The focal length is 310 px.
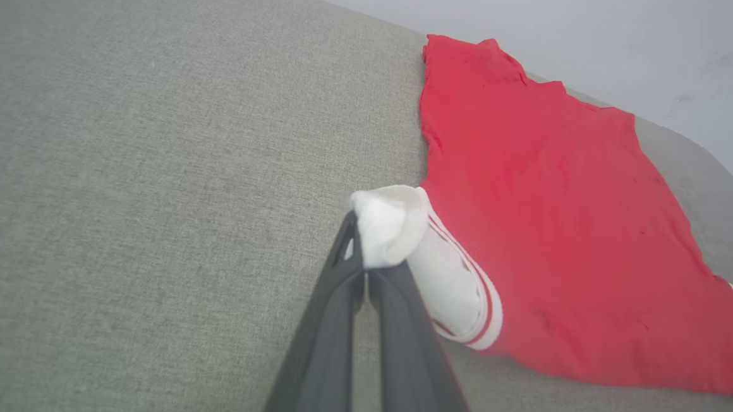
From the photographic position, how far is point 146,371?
0.154m

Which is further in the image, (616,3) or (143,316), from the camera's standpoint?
(616,3)

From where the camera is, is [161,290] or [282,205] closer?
[161,290]

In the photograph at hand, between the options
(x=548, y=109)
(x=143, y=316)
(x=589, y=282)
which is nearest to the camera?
(x=143, y=316)

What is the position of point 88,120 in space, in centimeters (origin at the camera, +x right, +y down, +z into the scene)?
(-18.7, -5.7, 20.4)

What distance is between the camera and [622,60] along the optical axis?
1.978ft

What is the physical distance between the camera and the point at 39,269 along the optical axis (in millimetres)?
159

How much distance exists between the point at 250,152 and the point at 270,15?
0.210 m

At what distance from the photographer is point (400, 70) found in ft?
1.100

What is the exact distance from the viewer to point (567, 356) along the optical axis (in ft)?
0.658

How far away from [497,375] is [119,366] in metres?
0.211

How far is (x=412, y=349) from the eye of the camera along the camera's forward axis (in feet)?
0.202

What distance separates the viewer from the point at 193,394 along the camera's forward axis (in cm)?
15.6

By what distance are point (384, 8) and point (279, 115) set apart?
0.454 metres

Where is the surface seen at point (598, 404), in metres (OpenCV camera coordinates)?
(0.158, 0.136, 0.200)

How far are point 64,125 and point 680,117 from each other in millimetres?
1105

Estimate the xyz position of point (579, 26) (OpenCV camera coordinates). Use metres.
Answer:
(0.416, -0.350, 0.562)

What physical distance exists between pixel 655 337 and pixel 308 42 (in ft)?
1.334

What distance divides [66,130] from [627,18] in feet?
2.740

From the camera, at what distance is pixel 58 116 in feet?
0.659

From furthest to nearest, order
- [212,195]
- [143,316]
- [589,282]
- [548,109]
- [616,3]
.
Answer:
1. [616,3]
2. [548,109]
3. [589,282]
4. [212,195]
5. [143,316]

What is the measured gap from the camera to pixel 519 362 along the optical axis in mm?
200

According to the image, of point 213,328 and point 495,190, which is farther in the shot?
point 495,190
